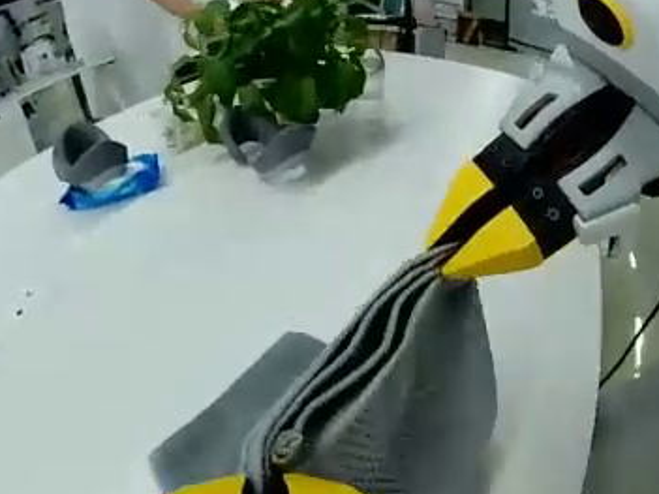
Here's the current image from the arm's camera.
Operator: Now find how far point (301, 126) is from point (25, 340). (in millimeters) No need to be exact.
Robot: Approx. 450 mm
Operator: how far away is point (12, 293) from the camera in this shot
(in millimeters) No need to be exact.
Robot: Approx. 395 mm
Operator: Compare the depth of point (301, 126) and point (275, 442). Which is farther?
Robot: Point (301, 126)
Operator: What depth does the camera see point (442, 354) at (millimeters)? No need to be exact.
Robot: Approx. 172 mm
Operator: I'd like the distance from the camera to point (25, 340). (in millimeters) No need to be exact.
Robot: Approx. 333 mm
